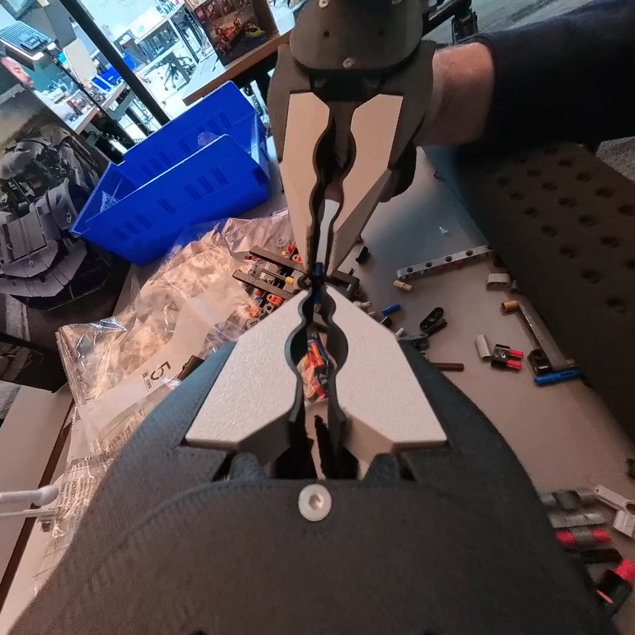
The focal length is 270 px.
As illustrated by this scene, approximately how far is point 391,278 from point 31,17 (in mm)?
4666

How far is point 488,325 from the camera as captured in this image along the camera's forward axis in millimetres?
198

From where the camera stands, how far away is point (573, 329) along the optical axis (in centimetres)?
16.0

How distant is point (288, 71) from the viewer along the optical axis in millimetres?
155

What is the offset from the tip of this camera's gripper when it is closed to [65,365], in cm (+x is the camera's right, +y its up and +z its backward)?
(-25.1, -6.3, -11.4)

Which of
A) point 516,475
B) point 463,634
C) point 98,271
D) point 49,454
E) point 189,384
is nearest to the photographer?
point 463,634

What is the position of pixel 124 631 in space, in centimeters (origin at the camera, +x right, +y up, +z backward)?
(-2.6, -4.3, -3.6)

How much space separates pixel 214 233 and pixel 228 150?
103 mm

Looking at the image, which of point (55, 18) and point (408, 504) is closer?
point (408, 504)

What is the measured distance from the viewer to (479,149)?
0.800 ft

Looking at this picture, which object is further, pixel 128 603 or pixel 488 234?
pixel 488 234

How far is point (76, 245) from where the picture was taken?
0.413 meters

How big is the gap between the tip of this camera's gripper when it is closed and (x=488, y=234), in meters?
0.163

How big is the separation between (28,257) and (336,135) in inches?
17.16

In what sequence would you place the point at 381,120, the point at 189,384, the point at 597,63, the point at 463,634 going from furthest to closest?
1. the point at 597,63
2. the point at 381,120
3. the point at 189,384
4. the point at 463,634

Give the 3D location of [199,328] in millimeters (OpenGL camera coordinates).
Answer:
(-111, -10, -251)

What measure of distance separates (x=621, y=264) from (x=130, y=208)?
509mm

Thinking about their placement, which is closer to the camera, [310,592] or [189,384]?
[310,592]

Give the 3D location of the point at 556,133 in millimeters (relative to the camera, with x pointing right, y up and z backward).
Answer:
(201, 155, -224)

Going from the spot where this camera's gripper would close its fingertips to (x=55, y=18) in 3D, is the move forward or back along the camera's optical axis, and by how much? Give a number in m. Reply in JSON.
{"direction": "forward", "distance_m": 1.888}

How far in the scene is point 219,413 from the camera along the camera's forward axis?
69 mm

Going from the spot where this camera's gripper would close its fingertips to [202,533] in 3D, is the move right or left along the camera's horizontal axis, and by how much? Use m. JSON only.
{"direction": "left", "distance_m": 0.020}

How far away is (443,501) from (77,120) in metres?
3.179

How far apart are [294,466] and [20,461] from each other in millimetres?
396

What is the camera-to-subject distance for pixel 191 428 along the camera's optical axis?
0.066 m

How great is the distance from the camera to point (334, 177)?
19.8cm

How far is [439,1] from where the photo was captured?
0.415 m
